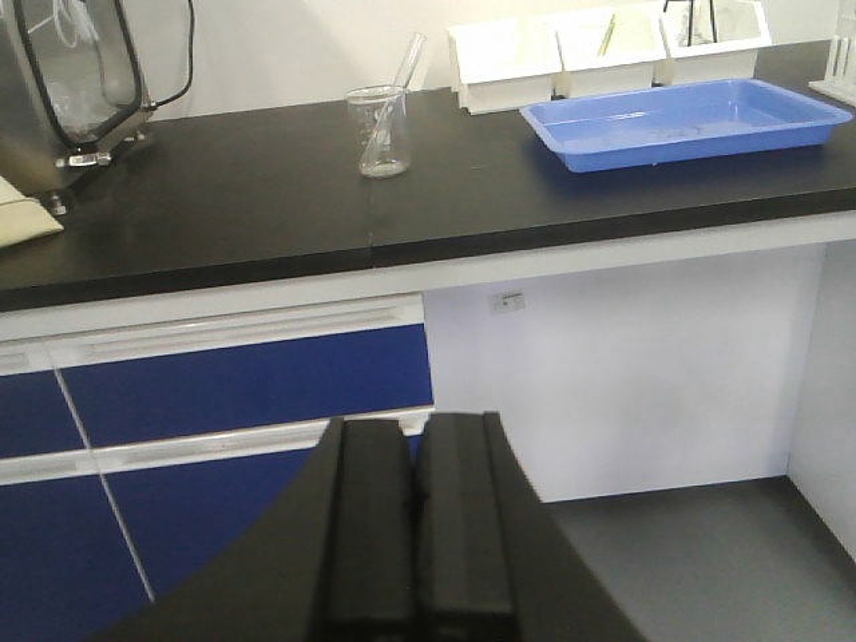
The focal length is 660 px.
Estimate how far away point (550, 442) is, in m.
1.231
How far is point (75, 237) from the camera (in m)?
0.759
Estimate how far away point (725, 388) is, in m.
1.200
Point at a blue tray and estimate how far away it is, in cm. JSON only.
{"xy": [724, 117], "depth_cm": 92.4}
